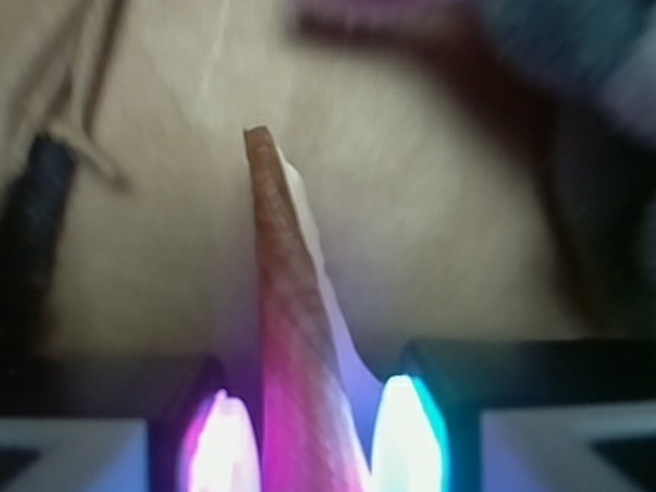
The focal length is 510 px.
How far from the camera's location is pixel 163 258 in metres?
0.072

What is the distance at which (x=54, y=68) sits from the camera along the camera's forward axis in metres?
0.059

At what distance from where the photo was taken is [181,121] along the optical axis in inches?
2.73

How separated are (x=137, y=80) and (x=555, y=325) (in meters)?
0.075

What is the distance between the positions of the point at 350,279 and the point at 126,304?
33 mm

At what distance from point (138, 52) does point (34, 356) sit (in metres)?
0.046

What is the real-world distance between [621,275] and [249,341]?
2.02 inches

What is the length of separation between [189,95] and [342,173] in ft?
0.081

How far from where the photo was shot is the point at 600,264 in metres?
0.069

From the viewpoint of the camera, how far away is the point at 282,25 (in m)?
0.070

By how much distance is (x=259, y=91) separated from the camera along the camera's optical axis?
0.232 feet

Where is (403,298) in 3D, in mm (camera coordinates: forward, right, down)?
(79, 12, 8)

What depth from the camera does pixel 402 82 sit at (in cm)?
7.4

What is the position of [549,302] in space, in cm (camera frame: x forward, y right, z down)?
(8.3, 3.6, 0.9)

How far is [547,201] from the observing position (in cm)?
8.1

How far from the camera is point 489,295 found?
0.081 metres

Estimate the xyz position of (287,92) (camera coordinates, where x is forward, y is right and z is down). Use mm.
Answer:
(71, -6, -22)
